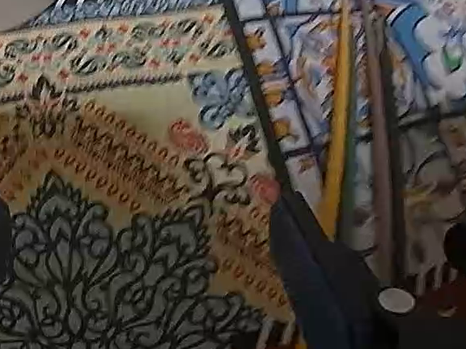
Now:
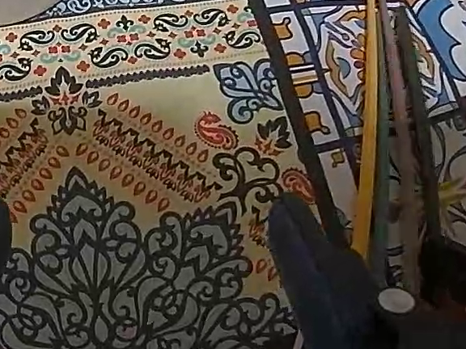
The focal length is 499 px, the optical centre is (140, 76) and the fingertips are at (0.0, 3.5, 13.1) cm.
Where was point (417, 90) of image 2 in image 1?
[387, 99]
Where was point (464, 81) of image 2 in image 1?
[437, 89]
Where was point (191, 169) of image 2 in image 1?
[162, 172]
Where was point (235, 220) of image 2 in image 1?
[202, 221]
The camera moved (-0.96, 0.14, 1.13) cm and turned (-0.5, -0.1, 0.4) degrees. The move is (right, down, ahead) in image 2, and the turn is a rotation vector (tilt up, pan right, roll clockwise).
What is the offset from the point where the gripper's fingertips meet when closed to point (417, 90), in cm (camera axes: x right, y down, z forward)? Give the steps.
Match in image 1: (387, 99)
Lens distortion: too large to triangulate
Depth by eye: about 20.1 cm
Right of the camera: about 12.5 cm
Down from the camera: about 0.6 cm
Offset = (right, down, depth) - fingertips = (12.5, 0.6, 20.1) - (0.0, 3.5, 13.1) = (12.5, -2.9, 7.0) cm
Between the fingers? no
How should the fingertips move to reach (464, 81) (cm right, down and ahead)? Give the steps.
Match in image 1: (437, 89)
Lens distortion: too large to triangulate
Depth by eye: about 20.5 cm
Right of the camera: about 15.7 cm
Down from the camera: about 0.2 cm
Offset = (right, down, depth) - fingertips = (15.7, 0.2, 20.5) - (0.0, 3.5, 13.1) = (15.7, -3.3, 7.4) cm
Between the fingers? no
